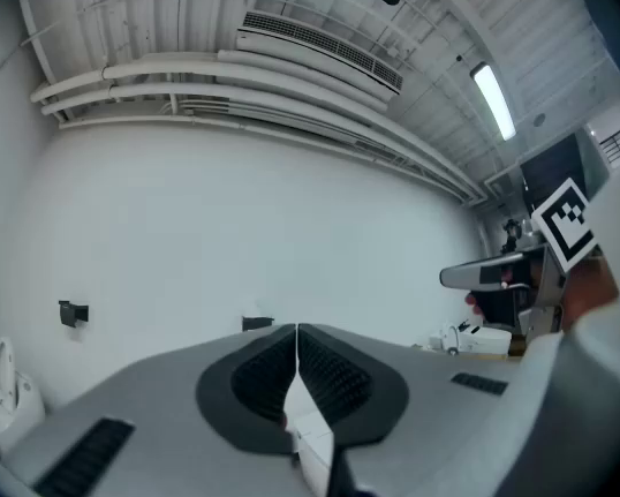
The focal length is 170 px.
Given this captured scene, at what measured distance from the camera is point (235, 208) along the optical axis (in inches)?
39.04

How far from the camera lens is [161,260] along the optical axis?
752 millimetres

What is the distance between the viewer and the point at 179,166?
0.880 m

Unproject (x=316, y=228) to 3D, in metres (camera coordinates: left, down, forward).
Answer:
(-0.045, -0.136, 1.197)

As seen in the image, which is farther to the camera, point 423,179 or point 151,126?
point 423,179

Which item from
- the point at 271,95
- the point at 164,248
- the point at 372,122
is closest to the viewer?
the point at 164,248

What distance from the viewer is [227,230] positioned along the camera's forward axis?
94.3cm

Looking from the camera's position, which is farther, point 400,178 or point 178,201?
point 400,178

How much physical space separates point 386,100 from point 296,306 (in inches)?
66.56

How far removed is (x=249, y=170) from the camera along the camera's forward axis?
1085mm

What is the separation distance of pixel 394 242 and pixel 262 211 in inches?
46.78

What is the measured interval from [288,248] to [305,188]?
19.19 inches

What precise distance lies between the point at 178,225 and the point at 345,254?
1105 mm

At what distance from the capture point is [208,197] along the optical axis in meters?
0.929

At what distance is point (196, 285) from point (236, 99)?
1302 mm

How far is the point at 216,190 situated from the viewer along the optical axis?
0.958 meters

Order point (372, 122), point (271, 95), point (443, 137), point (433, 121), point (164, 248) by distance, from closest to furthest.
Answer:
1. point (164, 248)
2. point (271, 95)
3. point (372, 122)
4. point (433, 121)
5. point (443, 137)

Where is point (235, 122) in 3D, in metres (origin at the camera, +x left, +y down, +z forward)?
(0.537, -0.934, 1.030)

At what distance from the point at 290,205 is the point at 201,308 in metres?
0.843

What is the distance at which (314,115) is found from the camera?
1.079 m

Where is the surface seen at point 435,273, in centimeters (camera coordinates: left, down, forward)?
(-138.5, 28.9, 171.4)

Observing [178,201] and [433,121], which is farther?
[433,121]

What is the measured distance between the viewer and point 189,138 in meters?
0.941
